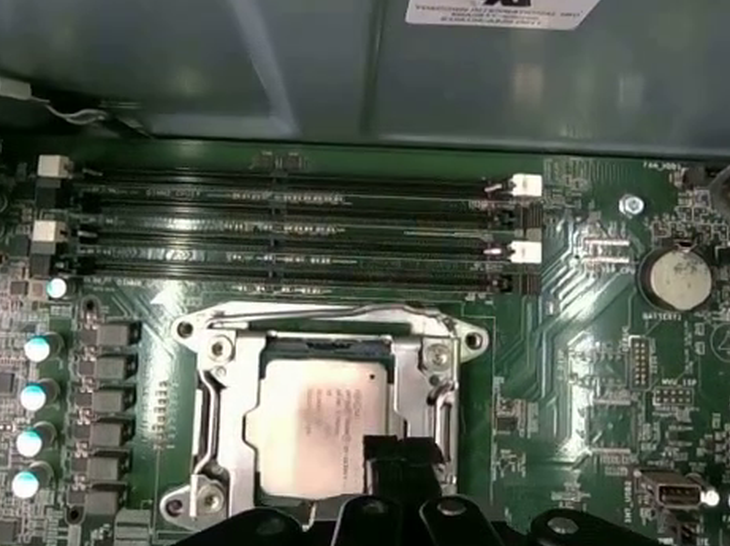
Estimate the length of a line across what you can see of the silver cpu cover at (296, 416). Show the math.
Real size ~ 8.2 cm
Endpoints: (195, 413), (456, 422)
Size in pixels = sqrt((456 - 195)**2 + (422 - 413)**2) = 261 px
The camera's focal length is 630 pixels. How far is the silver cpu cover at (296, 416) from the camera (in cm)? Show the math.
Depth = focal length * real size / size in pixels = 630 * 8.2 / 261 = 19.8 cm
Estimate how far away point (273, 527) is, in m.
0.10
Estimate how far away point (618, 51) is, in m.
0.12
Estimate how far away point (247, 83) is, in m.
0.16
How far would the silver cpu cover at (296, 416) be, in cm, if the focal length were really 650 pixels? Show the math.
Depth = focal length * real size / size in pixels = 650 * 8.2 / 261 = 20.4 cm
